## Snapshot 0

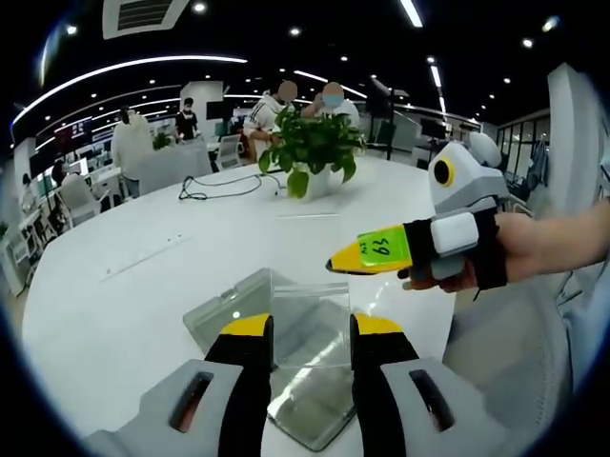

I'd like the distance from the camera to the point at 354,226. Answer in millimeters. Approximately 533 mm
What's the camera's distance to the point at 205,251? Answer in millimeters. Approximately 404 mm
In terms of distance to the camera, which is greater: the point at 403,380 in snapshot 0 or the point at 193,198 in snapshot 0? The point at 193,198 in snapshot 0
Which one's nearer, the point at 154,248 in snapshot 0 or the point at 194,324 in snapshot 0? The point at 194,324 in snapshot 0
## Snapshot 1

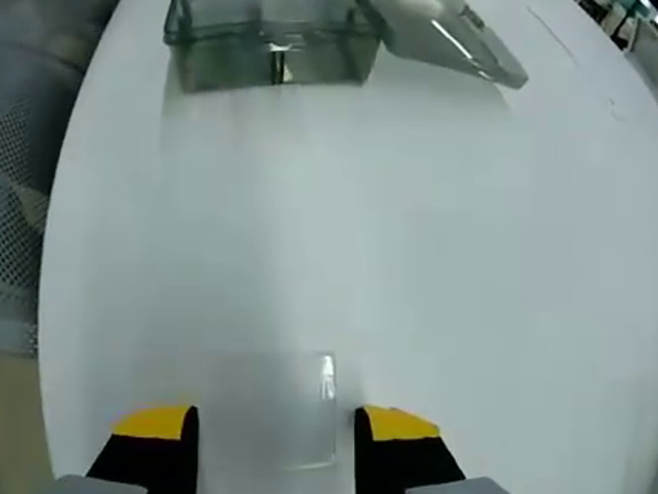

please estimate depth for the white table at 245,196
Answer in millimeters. Approximately 147 mm
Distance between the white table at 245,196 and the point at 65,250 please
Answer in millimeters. Approximately 96 mm
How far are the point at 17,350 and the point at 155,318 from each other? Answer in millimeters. Approximately 79 mm
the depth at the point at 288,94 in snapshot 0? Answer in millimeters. Approximately 1332 mm
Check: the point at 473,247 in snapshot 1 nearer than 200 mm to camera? Yep
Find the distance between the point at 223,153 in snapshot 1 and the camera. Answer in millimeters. Approximately 153 mm
